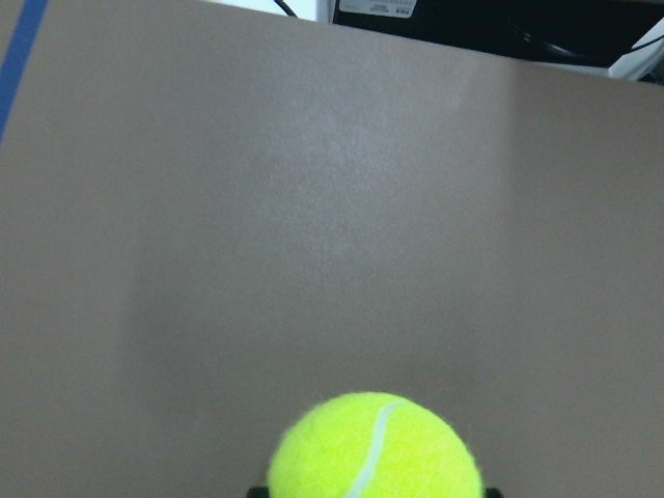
Can you tell if the spot at (580, 335) is more than 50 cm away from the camera?
Nope.
Which one is more distant from the lens: the spot at (554, 144) or the spot at (200, 392)?
The spot at (554, 144), it's more distant.
Length of the straight line joining the spot at (361, 175) and the spot at (200, 392)? Give it in centimetres. Roughly is fine.
About 14 cm apart.
Which of the spot at (210, 421) and the spot at (361, 175) is at the front, depth-wise?
That's the spot at (210, 421).
The spot at (568, 154) — depth? Give it in centimetres. Roughly is fine.
It's 27 cm away.
